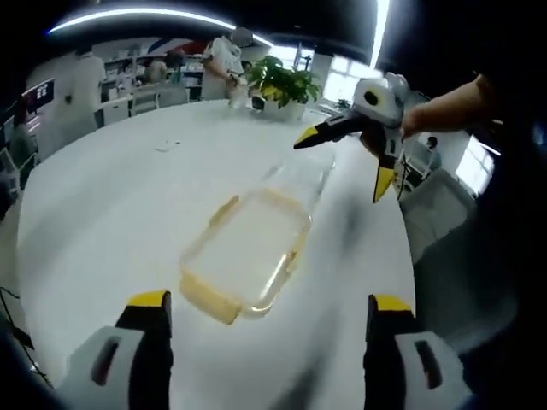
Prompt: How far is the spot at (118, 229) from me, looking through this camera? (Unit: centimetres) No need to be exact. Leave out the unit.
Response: 18

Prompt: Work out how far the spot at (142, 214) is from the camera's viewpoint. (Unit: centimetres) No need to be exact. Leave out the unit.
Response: 21

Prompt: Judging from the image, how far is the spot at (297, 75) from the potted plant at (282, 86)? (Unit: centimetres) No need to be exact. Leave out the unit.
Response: 9

